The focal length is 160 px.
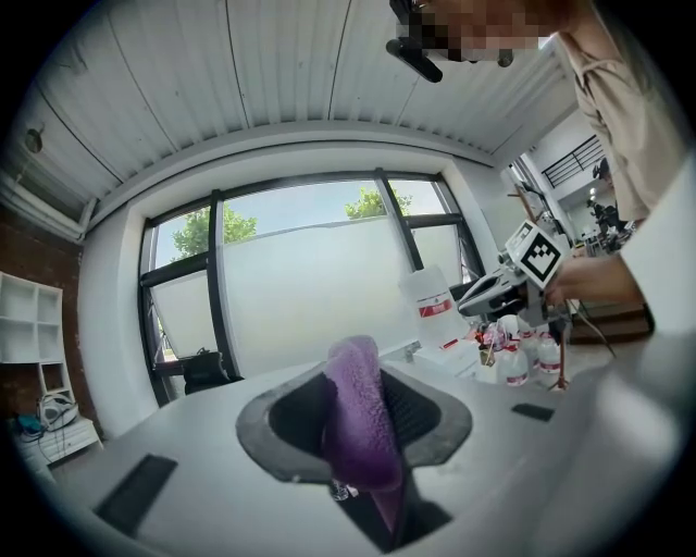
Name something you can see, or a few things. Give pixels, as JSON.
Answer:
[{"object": "cloth", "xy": [353, 419]}]

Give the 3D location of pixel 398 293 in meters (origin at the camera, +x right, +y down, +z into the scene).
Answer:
(0.441, 0.137, 1.448)

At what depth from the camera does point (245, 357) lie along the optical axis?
109.6 centimetres

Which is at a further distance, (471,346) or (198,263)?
(198,263)

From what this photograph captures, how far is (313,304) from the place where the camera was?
1.290 metres

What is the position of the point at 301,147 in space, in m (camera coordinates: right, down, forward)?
(-0.427, -1.163, 1.199)

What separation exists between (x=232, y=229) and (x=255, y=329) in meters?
0.938

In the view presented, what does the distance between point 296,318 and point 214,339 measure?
734 mm

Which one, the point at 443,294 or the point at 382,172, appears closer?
the point at 443,294

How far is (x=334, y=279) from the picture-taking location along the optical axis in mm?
1365

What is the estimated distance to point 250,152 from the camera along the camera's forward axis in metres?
1.097

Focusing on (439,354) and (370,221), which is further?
(370,221)

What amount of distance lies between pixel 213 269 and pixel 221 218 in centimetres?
54.3

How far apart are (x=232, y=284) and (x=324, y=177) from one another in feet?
4.457

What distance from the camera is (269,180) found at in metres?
1.410

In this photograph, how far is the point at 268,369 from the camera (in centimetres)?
111.2

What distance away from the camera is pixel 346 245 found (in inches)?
57.10

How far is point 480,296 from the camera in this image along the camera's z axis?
0.238m
